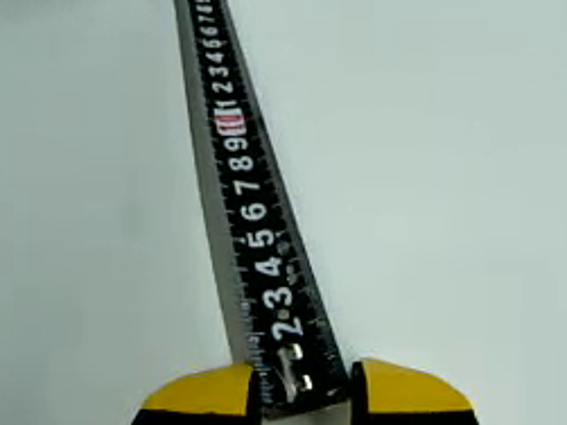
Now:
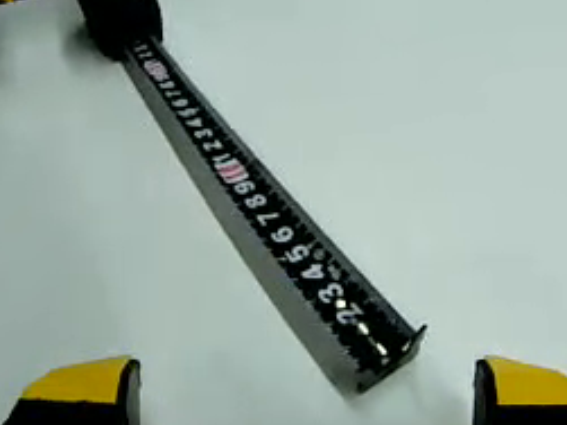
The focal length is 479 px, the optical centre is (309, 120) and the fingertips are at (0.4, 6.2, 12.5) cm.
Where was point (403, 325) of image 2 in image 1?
[338, 366]
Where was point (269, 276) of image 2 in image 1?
[221, 254]
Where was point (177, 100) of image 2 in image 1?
[207, 27]
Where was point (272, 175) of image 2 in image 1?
[269, 140]
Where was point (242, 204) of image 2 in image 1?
[224, 163]
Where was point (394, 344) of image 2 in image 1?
[321, 384]
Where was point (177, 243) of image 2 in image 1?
[146, 183]
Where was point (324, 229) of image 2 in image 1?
[298, 221]
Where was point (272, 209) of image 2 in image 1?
[255, 178]
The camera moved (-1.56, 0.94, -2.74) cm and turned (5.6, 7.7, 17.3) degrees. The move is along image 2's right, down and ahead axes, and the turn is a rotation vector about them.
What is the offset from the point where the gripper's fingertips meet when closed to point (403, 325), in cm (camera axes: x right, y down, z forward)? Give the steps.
Match in image 1: (338, 366)
Lens distortion: significant, but it mostly cancels in the depth
Corrected for the turn = (338, 366) rotated by (-5.6, -7.7, -17.3) degrees = (357, 414)
Shift in y = 414 − 325 = 89 px
Pixels from centre = 414 − 120 = 294 px
Depth = (focal length × move down − pixels from centre × move ahead) ÷ shift = (479 × 0.94 − 294 × (-2.74)) ÷ 89 = (450.26 − (-805.56)) ÷ 89 = 1255.82 ÷ 89 = 14.1 cm
Right of the camera ≈ 3.0 cm
Down from the camera ≈ 6.6 cm
Offset = (right, down, depth) − fingertips = (3.0, 6.6, 14.1) − (0.4, 6.2, 12.5) = (2.6, 0.4, 1.6) cm
Would the fingertips close on that exact spot? no
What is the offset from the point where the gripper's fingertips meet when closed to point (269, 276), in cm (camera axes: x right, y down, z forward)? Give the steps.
Match in image 1: (221, 254)
Lens distortion: small
Corrected for the turn = (221, 254) rotated by (-5.6, -7.7, -17.3) degrees = (204, 342)
Shift in y = 342 − 276 = 66 px
Pixels from centre = 342 − 120 = 222 px
Depth = (focal length × move down − pixels from centre × move ahead) ÷ shift = (479 × 0.94 − 222 × (-2.74)) ÷ 66 = (450.26 − (-608.28)) ÷ 66 = 1058.54 ÷ 66 = 16.0 cm
Right of the camera ≈ -1.4 cm
Down from the camera ≈ 5.5 cm
Offset = (right, down, depth) − fingertips = (-1.4, 5.5, 16.0) − (0.4, 6.2, 12.5) = (-1.8, -0.7, 3.5) cm
Would the fingertips close on that exact spot? no
